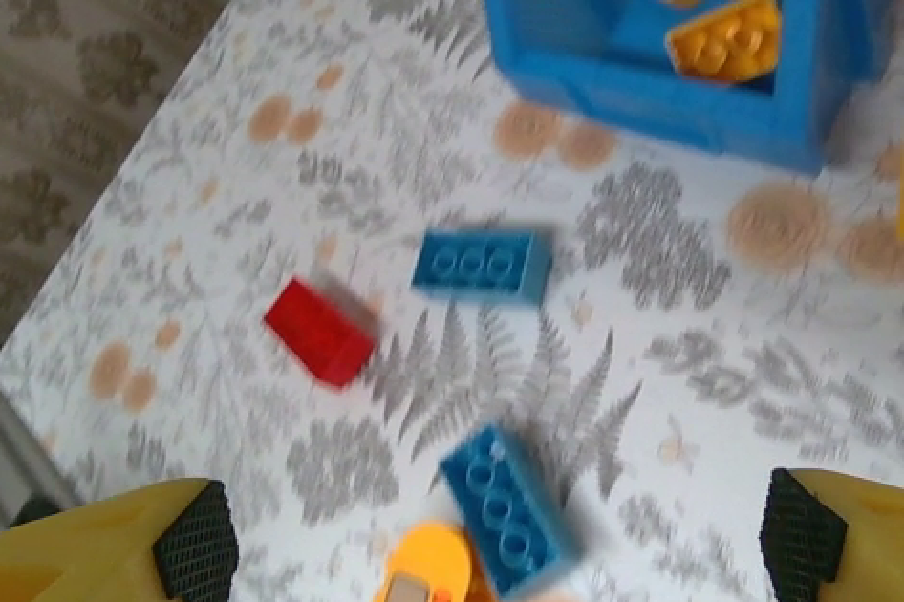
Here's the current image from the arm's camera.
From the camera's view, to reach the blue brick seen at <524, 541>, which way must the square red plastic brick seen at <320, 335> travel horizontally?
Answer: Right.
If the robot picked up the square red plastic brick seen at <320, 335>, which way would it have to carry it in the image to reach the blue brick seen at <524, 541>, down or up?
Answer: Down.
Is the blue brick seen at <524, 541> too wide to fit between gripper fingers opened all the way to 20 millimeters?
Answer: Yes.
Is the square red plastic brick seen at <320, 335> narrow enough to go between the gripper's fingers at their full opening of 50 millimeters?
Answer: Yes.
